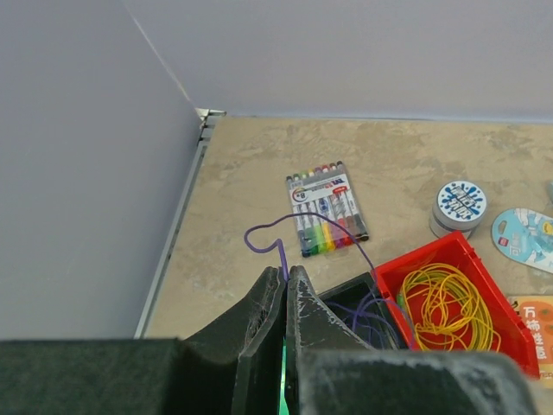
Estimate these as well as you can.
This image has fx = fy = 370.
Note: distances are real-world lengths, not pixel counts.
- pixel (502, 245) ↔ pixel (412, 213) distance: 12.8cm
- pixel (502, 245)-to-pixel (352, 121) depth gap: 15.6cm
- pixel (124, 262) depth value: 58.5cm
- depth at pixel (412, 213): 53.6cm
